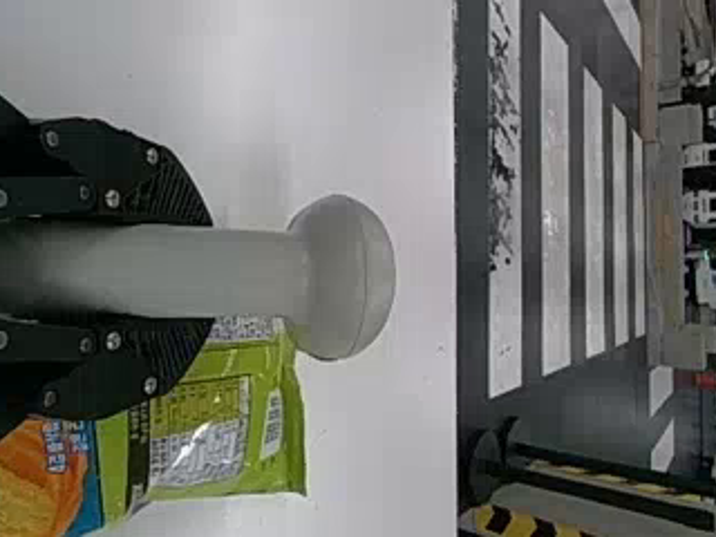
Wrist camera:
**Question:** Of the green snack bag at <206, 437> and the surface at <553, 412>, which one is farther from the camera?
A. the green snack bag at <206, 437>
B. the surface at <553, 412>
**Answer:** B

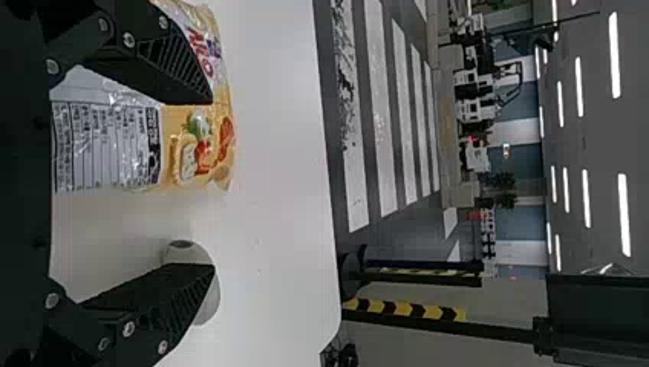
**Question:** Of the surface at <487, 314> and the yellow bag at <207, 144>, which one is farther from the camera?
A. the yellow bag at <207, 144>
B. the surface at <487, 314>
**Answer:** B

